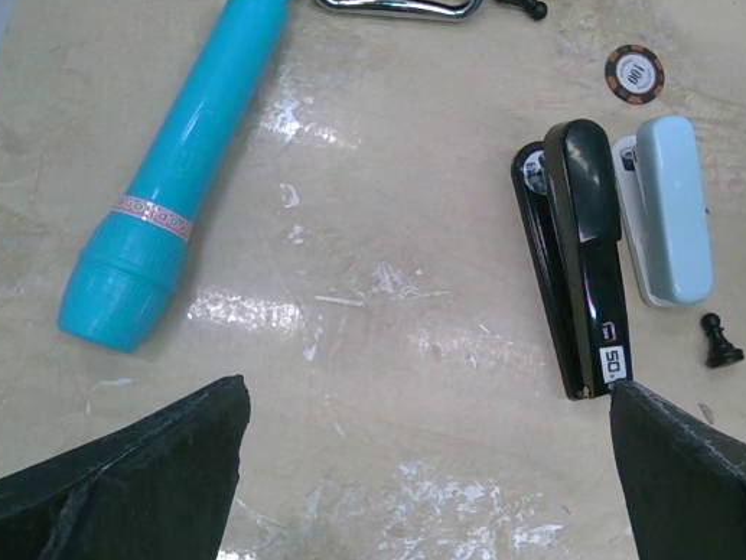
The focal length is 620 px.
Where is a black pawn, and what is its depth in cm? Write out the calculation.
Position in the image: (726, 355)
Endpoints: (720, 318), (725, 365)
Size in the image = √((725 − 720)² + (365 − 318)²) = 47 px
Real size ≈ 2.9 cm
Distance = focal length × real size ÷ size in the image = 620 × 2.9 ÷ 47 = 38.3 cm
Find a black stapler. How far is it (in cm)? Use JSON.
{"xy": [562, 165], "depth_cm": 30.7}
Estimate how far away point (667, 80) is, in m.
0.40
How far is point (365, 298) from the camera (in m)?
0.34
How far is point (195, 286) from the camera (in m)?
0.33
